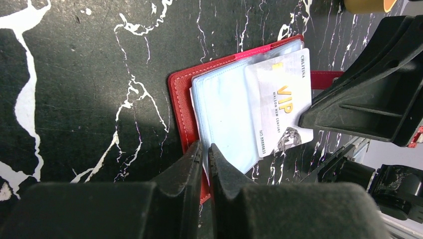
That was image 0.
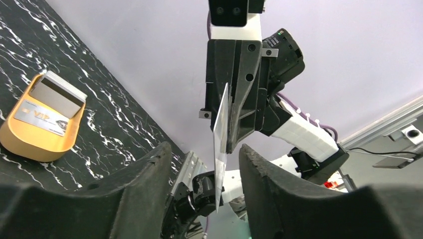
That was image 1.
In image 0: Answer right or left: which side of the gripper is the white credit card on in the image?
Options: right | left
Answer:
right
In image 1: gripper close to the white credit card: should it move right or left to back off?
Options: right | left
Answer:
right
